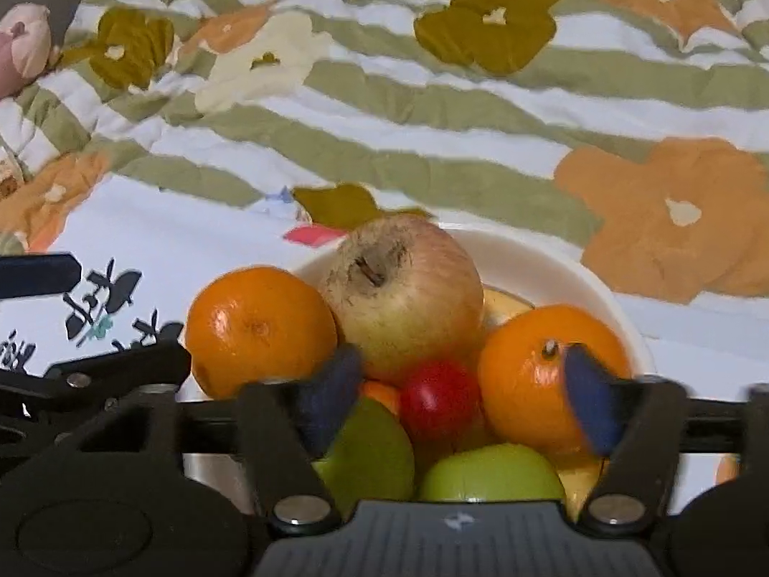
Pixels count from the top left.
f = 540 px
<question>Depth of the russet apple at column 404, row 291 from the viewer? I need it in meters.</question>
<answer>0.205 m</answer>
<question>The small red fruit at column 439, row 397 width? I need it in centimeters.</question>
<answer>3.0 cm</answer>
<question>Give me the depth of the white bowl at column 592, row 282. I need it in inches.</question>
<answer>9.3 in</answer>
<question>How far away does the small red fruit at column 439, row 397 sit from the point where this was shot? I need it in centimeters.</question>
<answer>19.3 cm</answer>
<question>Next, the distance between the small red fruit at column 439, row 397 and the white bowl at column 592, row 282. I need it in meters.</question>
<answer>0.089 m</answer>
